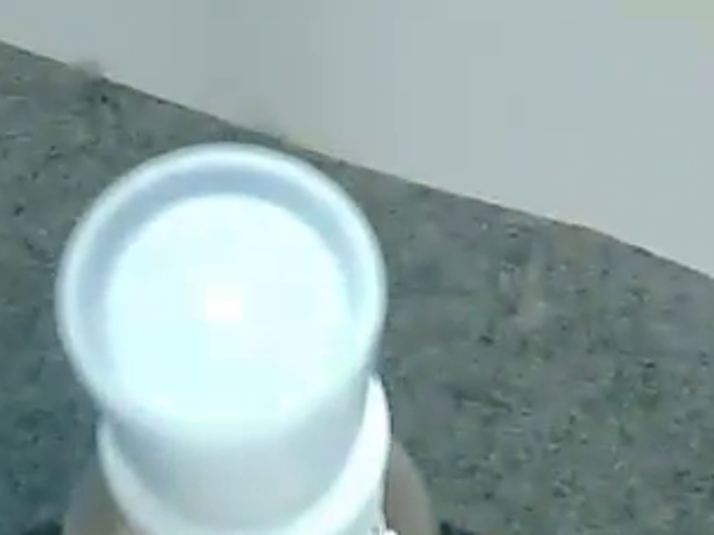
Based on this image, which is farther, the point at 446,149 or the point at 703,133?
the point at 446,149

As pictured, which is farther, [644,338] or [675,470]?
[644,338]

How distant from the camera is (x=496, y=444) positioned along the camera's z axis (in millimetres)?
273

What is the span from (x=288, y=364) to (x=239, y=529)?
0.082 feet

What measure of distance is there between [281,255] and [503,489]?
0.21m

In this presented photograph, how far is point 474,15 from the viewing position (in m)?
0.30

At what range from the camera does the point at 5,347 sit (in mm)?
271

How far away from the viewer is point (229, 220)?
0.07 meters

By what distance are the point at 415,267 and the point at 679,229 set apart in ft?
0.25

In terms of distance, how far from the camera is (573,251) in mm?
321

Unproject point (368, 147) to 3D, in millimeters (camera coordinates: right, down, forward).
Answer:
(3, -37, 335)

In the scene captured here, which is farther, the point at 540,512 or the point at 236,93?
the point at 236,93

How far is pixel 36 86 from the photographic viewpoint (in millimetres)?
345

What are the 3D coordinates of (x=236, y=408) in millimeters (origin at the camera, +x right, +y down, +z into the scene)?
(-7, 9, 65)

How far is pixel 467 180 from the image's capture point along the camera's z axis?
33.1 centimetres

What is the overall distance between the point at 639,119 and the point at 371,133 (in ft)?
0.26

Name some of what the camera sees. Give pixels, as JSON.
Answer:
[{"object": "capped bottle", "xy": [227, 498]}]

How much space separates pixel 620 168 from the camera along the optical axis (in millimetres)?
311
